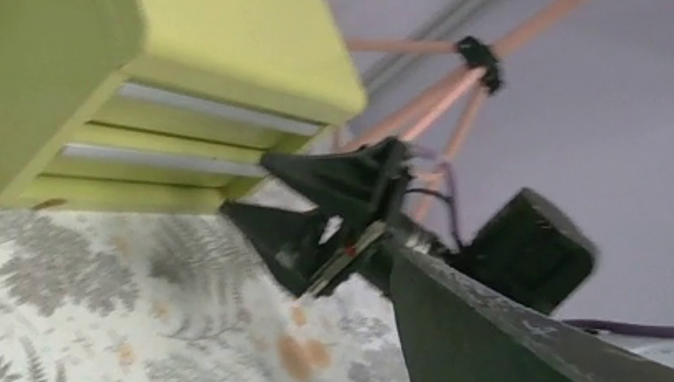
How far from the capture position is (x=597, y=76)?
0.971m

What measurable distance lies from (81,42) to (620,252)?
71.2 cm

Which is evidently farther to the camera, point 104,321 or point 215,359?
point 215,359

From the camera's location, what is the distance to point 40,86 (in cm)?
43.2

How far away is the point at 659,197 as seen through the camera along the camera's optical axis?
905mm

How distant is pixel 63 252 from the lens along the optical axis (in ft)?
1.600

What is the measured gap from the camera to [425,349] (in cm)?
13.3

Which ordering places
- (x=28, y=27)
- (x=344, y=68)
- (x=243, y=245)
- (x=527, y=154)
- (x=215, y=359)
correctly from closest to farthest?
(x=28, y=27) → (x=215, y=359) → (x=344, y=68) → (x=243, y=245) → (x=527, y=154)

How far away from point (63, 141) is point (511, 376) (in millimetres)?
393

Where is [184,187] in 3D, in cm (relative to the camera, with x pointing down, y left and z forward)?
(-0.3, 13.8, 62.7)

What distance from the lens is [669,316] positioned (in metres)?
0.874

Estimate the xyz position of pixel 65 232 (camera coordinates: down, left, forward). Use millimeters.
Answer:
(31, 201, 502)

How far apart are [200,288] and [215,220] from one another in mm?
96

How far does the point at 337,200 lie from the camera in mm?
468

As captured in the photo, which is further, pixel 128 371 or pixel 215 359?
pixel 215 359

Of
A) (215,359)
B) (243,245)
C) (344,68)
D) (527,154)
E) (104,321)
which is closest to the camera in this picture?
(104,321)

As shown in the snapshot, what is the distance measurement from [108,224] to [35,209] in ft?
0.225

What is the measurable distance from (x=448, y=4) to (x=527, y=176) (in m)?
0.276

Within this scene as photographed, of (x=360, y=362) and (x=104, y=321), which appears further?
(x=360, y=362)

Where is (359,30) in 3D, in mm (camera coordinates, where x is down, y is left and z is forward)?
(-232, -27, 1048)

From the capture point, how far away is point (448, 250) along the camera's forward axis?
0.517 meters

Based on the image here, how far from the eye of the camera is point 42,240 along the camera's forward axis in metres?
0.475

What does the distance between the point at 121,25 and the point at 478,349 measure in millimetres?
344
